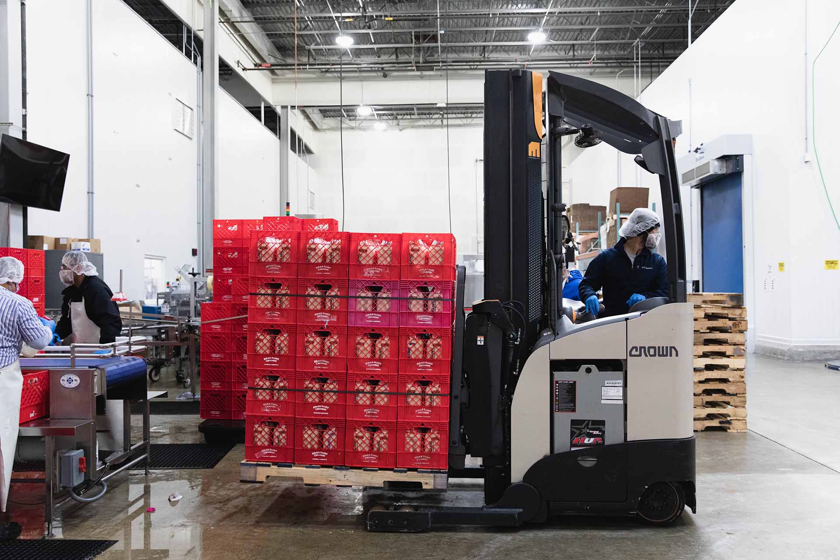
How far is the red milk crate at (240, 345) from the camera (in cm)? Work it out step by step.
Endpoints: (239, 333), (239, 361)
Real size ≈ 32.5 cm
Size in the image = 361 − 333 = 28 px
Focal length ≈ 550 px
Depth = focal length × real size ÷ size in the image = 550 × 32.5 ÷ 28 = 638.4 cm
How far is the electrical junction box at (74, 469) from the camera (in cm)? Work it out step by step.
Endpoints: (71, 450), (71, 488)
Real size ≈ 27.8 cm
Size in the image = 488 − 450 = 38 px
Depth = focal length × real size ÷ size in the image = 550 × 27.8 ÷ 38 = 402.4 cm
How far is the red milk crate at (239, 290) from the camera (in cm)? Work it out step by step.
Endpoints: (240, 275), (239, 303)
Real size ≈ 32.8 cm
Size in the image = √((240 − 239)² + (303 − 275)²) = 28 px
Depth = focal length × real size ÷ size in the image = 550 × 32.8 ÷ 28 = 644.3 cm
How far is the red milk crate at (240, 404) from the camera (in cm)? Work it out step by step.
Endpoints: (239, 390), (239, 419)
Real size ≈ 32.9 cm
Size in the image = 419 − 390 = 29 px
Depth = focal length × real size ÷ size in the image = 550 × 32.9 ÷ 29 = 624.0 cm
